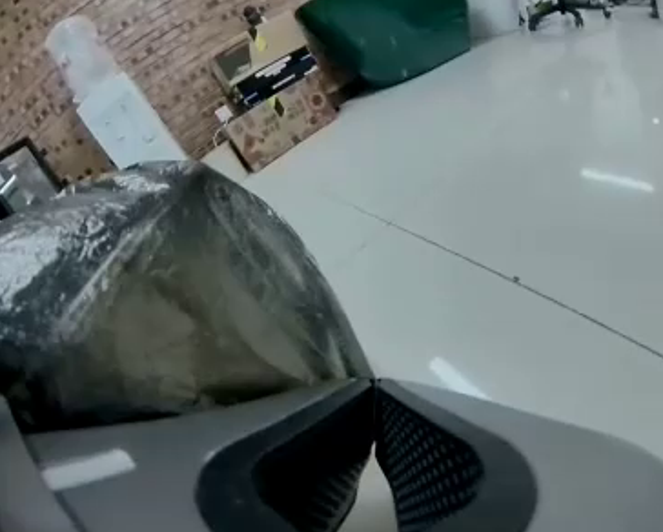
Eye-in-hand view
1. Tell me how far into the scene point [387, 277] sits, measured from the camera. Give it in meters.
About 0.438 m
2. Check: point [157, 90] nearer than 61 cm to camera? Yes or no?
No
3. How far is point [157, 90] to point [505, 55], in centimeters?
About 205.6 cm
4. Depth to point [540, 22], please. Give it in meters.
About 1.350 m
